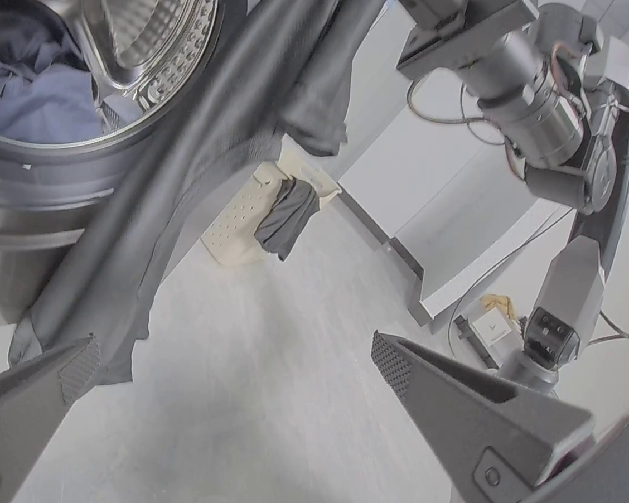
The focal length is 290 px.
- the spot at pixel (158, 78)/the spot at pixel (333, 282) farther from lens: spot at pixel (333, 282)
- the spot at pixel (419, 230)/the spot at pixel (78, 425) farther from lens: spot at pixel (419, 230)
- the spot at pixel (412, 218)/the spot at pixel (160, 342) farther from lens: spot at pixel (412, 218)
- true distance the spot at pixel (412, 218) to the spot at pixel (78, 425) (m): 2.6
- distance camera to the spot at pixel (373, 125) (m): 2.2
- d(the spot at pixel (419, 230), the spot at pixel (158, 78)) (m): 2.5
